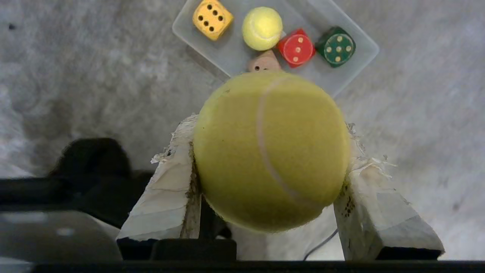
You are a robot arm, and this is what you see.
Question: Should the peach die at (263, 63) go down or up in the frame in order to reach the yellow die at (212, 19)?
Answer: up

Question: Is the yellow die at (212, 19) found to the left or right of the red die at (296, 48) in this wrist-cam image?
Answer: left

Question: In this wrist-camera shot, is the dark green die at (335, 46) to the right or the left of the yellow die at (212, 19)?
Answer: right

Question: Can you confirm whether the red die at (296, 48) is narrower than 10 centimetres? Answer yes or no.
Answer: Yes

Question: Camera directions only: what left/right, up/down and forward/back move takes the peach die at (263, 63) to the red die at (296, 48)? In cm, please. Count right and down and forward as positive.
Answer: [+4.9, -2.0, -1.0]

